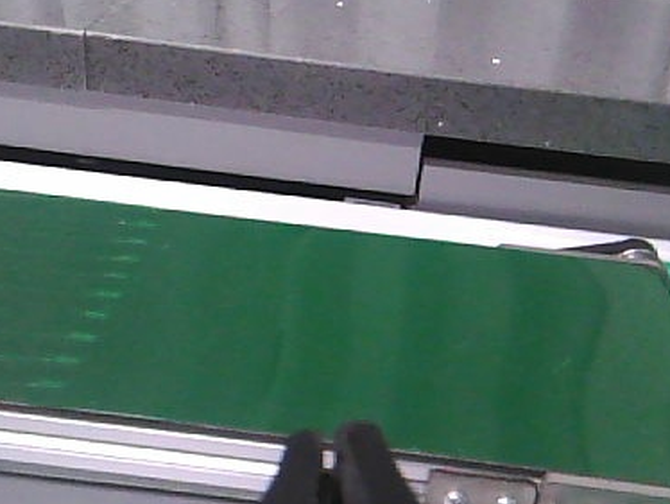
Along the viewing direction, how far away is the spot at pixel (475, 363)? 327 millimetres.
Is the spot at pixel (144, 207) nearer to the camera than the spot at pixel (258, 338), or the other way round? The spot at pixel (258, 338).
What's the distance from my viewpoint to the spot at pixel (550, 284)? 384 millimetres.
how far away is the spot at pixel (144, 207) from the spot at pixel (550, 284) 187 millimetres.
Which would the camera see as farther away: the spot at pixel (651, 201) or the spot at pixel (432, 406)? The spot at pixel (651, 201).
